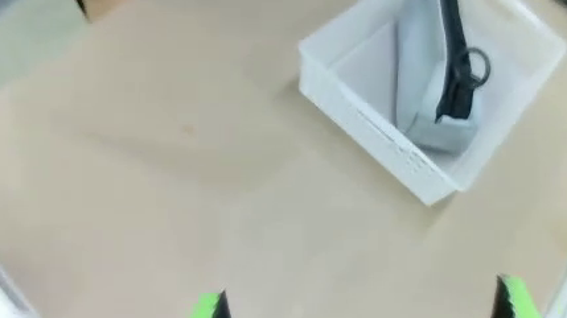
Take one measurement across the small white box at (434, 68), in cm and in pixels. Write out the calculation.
Actual size ≈ 21.6 cm
Opposite edges: (360, 1), (507, 134)
Size in pixels = √((507 − 360)² + (134 − 1)²) = 198 px
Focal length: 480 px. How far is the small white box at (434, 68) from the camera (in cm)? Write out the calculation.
Depth = focal length × actual size / size in pixels = 480 × 21.6 / 198 = 52.4 cm
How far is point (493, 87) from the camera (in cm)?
59.0
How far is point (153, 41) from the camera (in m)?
0.512
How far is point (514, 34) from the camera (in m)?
0.596
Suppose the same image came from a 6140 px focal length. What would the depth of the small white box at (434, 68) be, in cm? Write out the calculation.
Depth = focal length × actual size / size in pixels = 6140 × 21.6 / 198 = 669.8 cm
